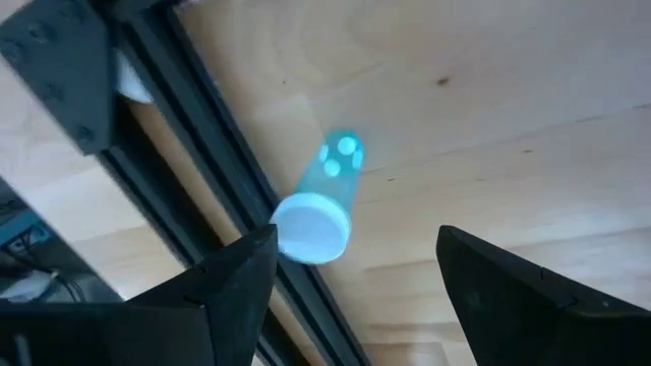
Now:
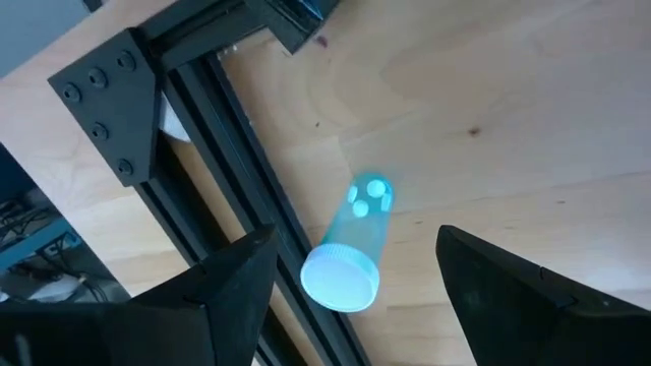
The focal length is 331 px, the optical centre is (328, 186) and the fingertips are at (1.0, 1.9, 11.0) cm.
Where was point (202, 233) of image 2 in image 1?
[173, 205]
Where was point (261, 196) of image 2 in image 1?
[232, 162]
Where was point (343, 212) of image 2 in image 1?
[315, 173]
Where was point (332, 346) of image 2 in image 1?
[311, 312]
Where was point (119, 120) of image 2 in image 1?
[71, 80]
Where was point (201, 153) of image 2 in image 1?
[165, 115]
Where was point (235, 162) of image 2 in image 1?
[200, 123]
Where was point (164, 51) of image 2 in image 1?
[115, 0]
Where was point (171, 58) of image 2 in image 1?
[122, 8]
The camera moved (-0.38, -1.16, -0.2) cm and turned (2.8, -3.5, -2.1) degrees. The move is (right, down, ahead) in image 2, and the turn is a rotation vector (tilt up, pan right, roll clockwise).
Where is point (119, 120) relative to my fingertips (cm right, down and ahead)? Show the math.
Same point in image 1: (71, 80)
Lens distortion: small
Without the rotation = (71, 80) rotated by (-2.8, 3.5, 2.1) degrees = (109, 93)
Shift in y = 93 - 120 = -27 px
Pixels from centre = 93 - 186 = -93 px
Depth = (focal length * move down - pixels from centre * move ahead) / shift = (331 * (-1.16) - (-93) * (-0.2)) / (-27) = (-383.96 - 18.6) / (-27) = -402.56 / (-27) = 14.9 cm
Right of the camera = (x - centre x) * depth / focal length = (119 - 328) * 14.9 / 331 = -9.4 cm
Down from the camera = (y - centre y) * depth / focal length = (120 - 186) * 14.9 / 331 = -3.0 cm
From the fingertips = (right, down, depth) - fingertips = (-9.4, -3.0, 14.9) - (1.0, 1.9, 11.0) = (-10.4, -4.9, 3.9) cm
Between the fingers? no
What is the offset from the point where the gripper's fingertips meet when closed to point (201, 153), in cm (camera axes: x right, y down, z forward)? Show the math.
Same point in image 1: (165, 115)
Lens distortion: small
Without the rotation = (165, 115) rotated by (-2.8, 3.5, 2.1) degrees = (193, 128)
Shift in y = 128 - 153 = -25 px
Pixels from centre = 128 - 186 = -58 px
Depth = (focal length * move down - pixels from centre * move ahead) / shift = (331 * (-1.16) - (-58) * (-0.2)) / (-25) = (-383.96 - 11.6) / (-25) = -395.56 / (-25) = 15.8 cm
Right of the camera = (x - centre x) * depth / focal length = (201 - 328) * 15.8 / 331 = -6.1 cm
Down from the camera = (y - centre y) * depth / focal length = (153 - 186) * 15.8 / 331 = -1.6 cm
From the fingertips = (right, down, depth) - fingertips = (-6.1, -1.6, 15.8) - (1.0, 1.9, 11.0) = (-7.1, -3.5, 4.8) cm
Between the fingers? no
